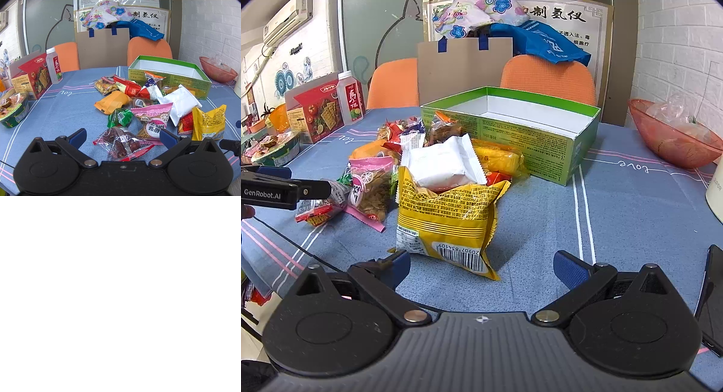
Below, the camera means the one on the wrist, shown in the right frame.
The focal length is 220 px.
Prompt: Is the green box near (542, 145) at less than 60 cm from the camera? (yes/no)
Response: yes

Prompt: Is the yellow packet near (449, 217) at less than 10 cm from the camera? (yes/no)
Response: no

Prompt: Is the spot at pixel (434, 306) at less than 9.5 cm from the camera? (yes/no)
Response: no

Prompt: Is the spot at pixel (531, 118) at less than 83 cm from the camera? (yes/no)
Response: yes

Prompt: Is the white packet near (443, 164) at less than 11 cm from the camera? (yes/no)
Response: no

